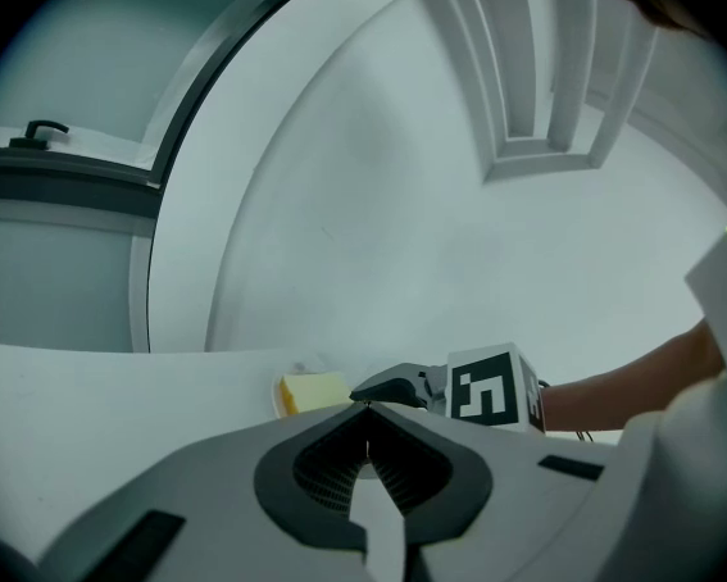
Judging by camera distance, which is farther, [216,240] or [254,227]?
[254,227]

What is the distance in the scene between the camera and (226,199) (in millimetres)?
224

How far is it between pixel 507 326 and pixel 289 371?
868mm

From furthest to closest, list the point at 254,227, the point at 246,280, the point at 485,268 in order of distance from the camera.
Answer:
1. the point at 485,268
2. the point at 246,280
3. the point at 254,227

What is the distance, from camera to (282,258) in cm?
38.4

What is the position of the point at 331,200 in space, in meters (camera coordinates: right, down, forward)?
(-0.067, -0.191, 0.388)

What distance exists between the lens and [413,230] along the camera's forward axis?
654mm

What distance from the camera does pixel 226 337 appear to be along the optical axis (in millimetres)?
377

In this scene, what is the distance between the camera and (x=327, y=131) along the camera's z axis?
294mm

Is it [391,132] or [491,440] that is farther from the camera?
[391,132]

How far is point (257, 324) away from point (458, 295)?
829 millimetres

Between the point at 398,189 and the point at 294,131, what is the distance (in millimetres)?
314

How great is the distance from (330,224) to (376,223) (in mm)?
151

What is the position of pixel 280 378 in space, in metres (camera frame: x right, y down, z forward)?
(-0.140, 0.146, 0.289)

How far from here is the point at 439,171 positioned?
566 millimetres

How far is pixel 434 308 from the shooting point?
3.002ft

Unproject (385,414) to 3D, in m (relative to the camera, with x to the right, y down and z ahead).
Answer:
(0.011, 0.062, 0.086)

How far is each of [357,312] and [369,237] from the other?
0.28m

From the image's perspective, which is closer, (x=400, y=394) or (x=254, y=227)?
(x=400, y=394)

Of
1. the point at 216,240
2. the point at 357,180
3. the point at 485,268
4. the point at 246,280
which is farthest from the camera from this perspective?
the point at 485,268

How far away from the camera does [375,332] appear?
2.927 feet

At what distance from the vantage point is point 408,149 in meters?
0.44

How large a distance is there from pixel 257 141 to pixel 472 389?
1.193 ft
